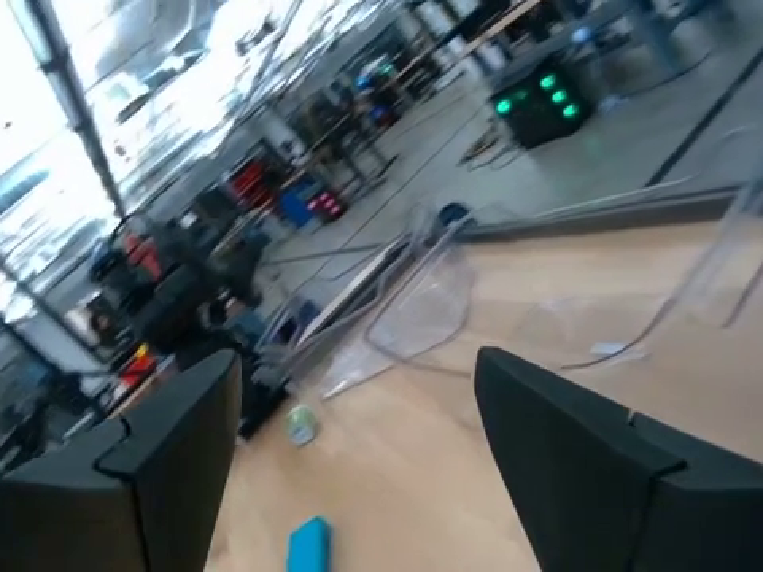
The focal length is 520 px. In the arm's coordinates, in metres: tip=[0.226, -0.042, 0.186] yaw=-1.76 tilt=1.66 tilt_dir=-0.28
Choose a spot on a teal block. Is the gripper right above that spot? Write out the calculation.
Teal block: at (309, 545)
Where the gripper would land: below the image
Error right in the image ~ -0.189 m
Error up in the image ~ 0.251 m
Image right, in the arm's axes = (cos(yaw), sin(yaw)) = (cos(-1.76), sin(-1.76)) = (-0.188, -0.982)
Image up, in the arm's axes = (-sin(yaw), cos(yaw)) = (0.982, -0.188)
Move = error right * image right + error up * image up = -0.189 * (-0.188, -0.982) + 0.251 * (0.982, -0.188) = (0.282, 0.138) m
New position = tip + move = (0.226, -0.042) + (0.282, 0.138) = (0.508, 0.096) m
Length of the move = sqrt(0.282**2 + 0.138**2) = 0.314 m
Lined up (within 0.02 m)? 0.314 >= 0.02, so no
